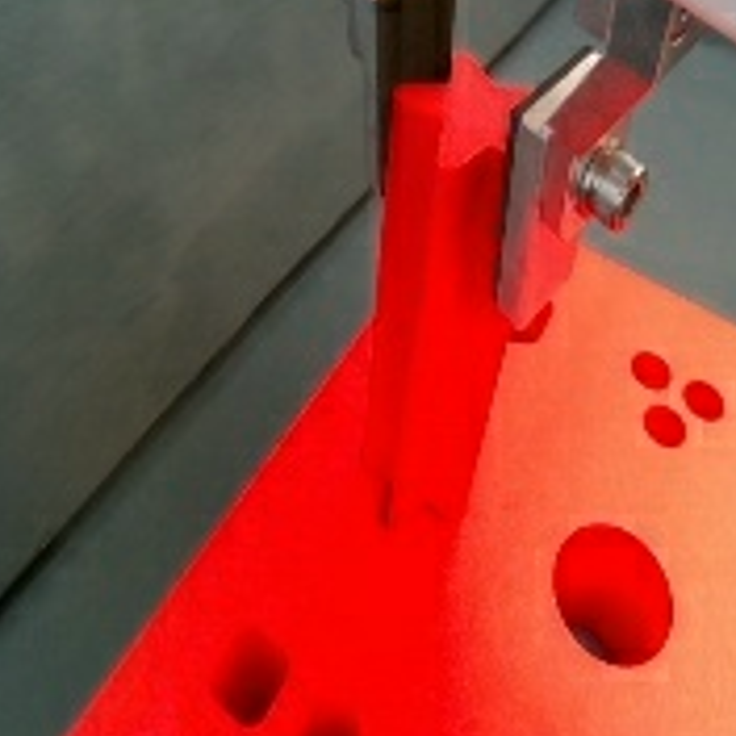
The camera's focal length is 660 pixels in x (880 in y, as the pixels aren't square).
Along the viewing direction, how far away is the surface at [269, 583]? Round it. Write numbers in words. nineteen centimetres
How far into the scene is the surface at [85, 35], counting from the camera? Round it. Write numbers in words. twenty-eight centimetres
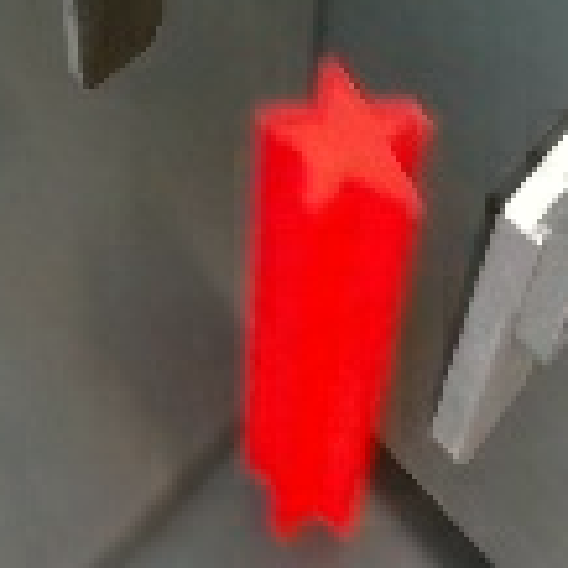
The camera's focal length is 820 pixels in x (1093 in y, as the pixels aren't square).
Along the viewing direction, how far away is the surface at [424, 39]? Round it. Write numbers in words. twenty-five centimetres
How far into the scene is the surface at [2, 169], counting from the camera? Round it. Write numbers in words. twenty centimetres
